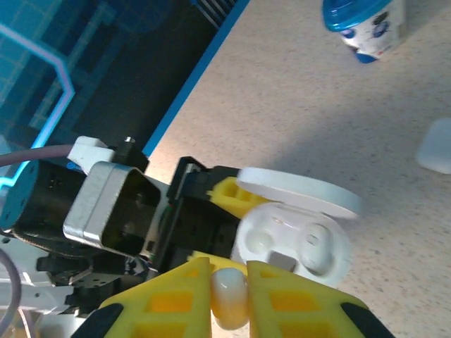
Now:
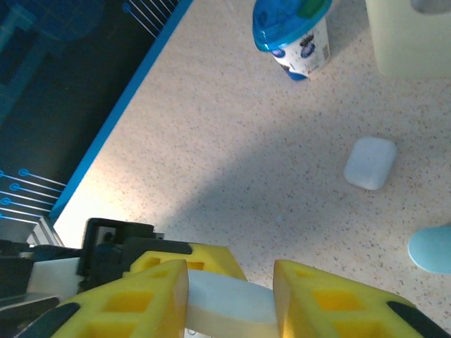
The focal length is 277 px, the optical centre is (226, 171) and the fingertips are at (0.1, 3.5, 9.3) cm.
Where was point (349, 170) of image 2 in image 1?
[422, 153]
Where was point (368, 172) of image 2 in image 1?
[444, 156]
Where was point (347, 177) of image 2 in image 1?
[419, 160]
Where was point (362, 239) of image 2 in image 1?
[434, 225]
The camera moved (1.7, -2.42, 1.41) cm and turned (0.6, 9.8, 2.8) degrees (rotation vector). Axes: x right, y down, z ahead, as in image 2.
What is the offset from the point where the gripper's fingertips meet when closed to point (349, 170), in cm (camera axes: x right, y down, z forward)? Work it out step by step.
Same point in image 1: (422, 153)
Lens distortion: small
Corrected for the turn = (422, 153) rotated by (-0.6, -9.8, -2.8) degrees = (357, 150)
Disparity in y = 150 - 170 = -20 px
Pixels from centre = 150 - 171 = -21 px
Depth = (focal length · move down - pixels from centre · move ahead) / disparity = (277 · (-2.42) - (-21) · 1.41) / (-20) = (-670.34 - (-29.61)) / (-20) = -640.73 / (-20) = 32.0 cm
Right of the camera ≈ 14.4 cm
Down from the camera ≈ -0.2 cm
From the fingertips = (right, down, depth) - fingertips = (14.4, -0.2, 32.0) - (0.1, 3.5, 9.3) = (14.3, -3.7, 22.7) cm
Between the fingers? no
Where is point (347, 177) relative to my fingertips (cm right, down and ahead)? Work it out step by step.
Same point in image 1: (419, 160)
Lens distortion: small
Corrected for the turn = (419, 160) rotated by (-0.6, -9.8, -2.8) degrees = (355, 156)
Disparity in y = 156 - 177 = -21 px
Pixels from centre = 156 - 171 = -15 px
Depth = (focal length · move down - pixels from centre · move ahead) / disparity = (277 · (-2.42) - (-15) · 1.41) / (-21) = (-670.34 - (-21.15)) / (-21) = -649.19 / (-21) = 30.9 cm
Right of the camera = (x - centre x) · depth / focal length = (347 - 226) · 30.9 / 277 = 13.5 cm
Down from the camera = (y - centre y) · depth / focal length = (177 - 171) · 30.9 / 277 = 0.7 cm
From the fingertips = (right, down, depth) - fingertips = (13.5, 0.7, 30.9) - (0.1, 3.5, 9.3) = (13.4, -2.8, 21.6) cm
Between the fingers? no
